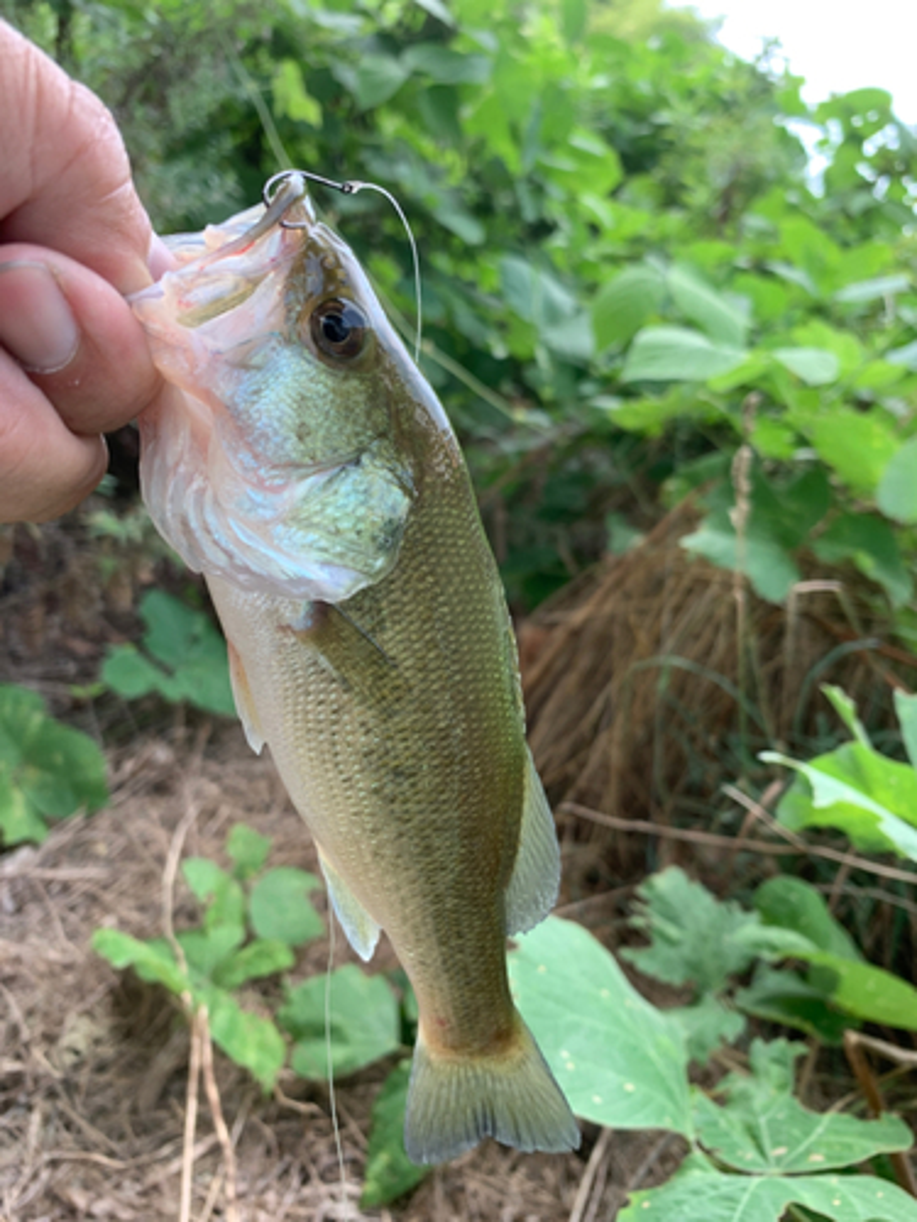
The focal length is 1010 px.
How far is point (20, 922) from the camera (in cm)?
54.9
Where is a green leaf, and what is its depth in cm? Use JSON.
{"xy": [602, 1035], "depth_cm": 43.1}
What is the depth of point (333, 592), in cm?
29.4
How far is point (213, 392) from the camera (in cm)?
28.5
